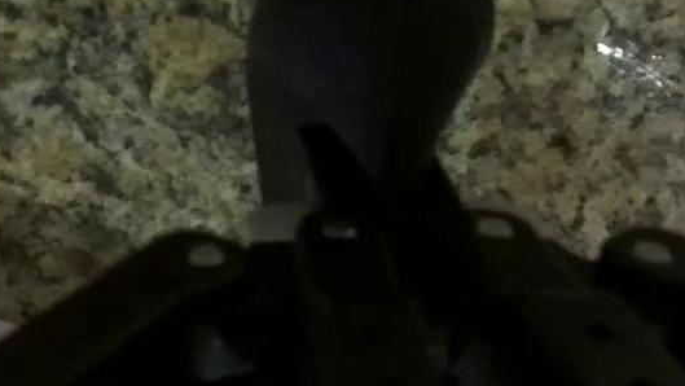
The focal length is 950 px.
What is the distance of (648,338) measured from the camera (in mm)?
105

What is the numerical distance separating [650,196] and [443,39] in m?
0.218

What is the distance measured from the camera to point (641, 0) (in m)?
0.301

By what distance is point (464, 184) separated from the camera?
1.022 ft

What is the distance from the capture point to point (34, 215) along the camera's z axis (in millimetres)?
263

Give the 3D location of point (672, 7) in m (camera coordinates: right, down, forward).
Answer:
(0.100, -0.058, 0.306)

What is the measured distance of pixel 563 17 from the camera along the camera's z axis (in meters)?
0.294

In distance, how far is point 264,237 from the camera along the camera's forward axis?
137 mm

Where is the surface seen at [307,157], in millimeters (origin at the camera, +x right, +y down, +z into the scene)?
(-6, -6, 156)

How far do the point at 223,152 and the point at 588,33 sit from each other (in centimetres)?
11.7

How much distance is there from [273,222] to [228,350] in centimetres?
2.6

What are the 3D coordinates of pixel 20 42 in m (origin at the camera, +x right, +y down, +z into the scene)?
(-0.084, -0.039, 0.237)

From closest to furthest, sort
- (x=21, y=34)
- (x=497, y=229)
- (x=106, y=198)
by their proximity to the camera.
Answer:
1. (x=497, y=229)
2. (x=21, y=34)
3. (x=106, y=198)

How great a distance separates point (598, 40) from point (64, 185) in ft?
0.549

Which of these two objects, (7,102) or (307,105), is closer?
(307,105)

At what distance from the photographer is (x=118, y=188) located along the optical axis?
10.57 inches

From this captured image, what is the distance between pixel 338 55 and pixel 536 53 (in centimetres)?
16.4

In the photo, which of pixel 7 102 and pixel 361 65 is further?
pixel 7 102

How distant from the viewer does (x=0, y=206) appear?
0.847ft

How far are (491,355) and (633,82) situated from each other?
21.5 cm

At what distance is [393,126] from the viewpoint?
0.141 m

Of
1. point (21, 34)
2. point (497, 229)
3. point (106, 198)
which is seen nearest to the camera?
point (497, 229)
